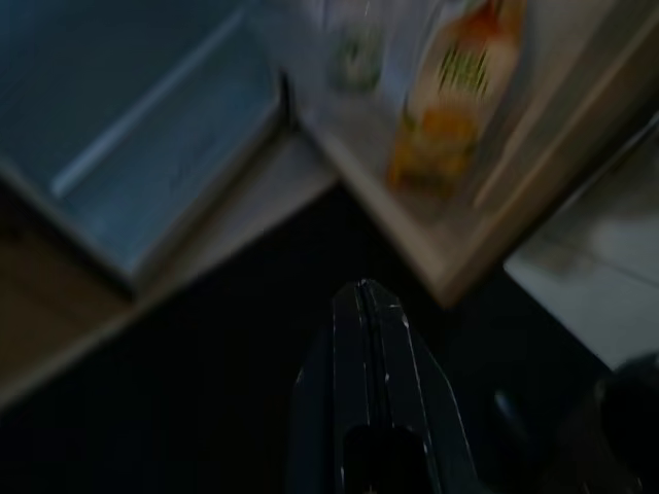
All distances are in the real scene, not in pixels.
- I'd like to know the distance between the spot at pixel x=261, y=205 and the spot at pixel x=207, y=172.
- Around 12.6 centimetres, point to point.
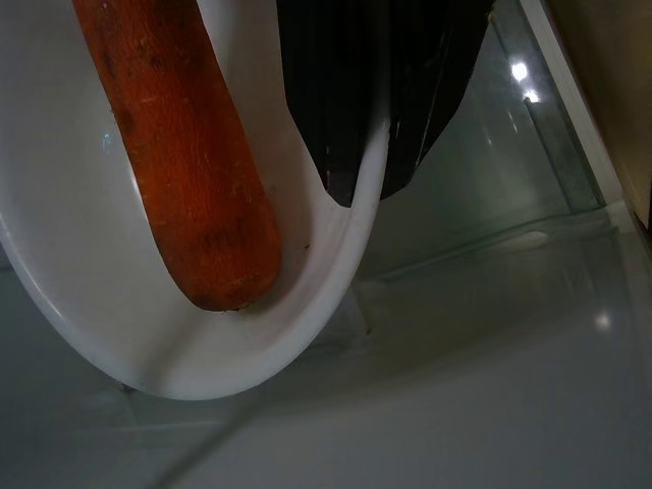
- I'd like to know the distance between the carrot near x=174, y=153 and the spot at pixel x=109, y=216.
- Around 7.6 centimetres, point to point.
